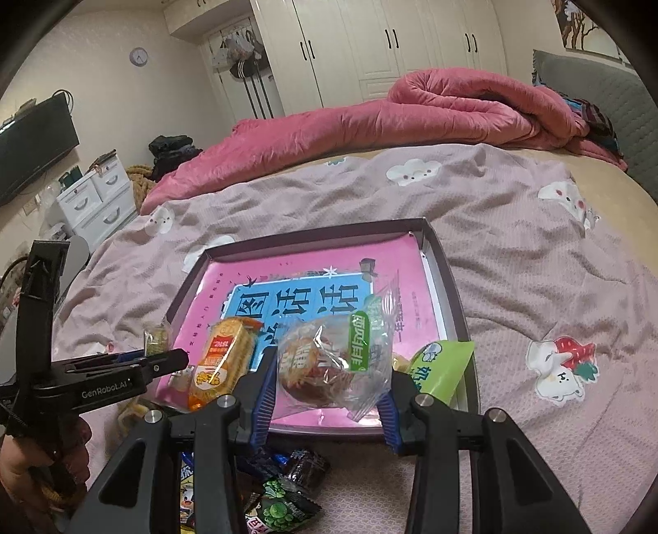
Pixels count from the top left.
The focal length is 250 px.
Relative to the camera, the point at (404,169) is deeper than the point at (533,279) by 19.8 centimeters.
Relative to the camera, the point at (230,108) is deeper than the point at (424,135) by 194.9 centimeters.
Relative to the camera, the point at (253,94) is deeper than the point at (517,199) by 206.9 centimeters.
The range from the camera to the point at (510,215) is 26.0 centimeters.
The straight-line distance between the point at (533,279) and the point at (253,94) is 339.8 centimeters.
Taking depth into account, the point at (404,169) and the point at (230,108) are 327.9 centimeters apart.
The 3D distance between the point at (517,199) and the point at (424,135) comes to 37.3 centimeters.
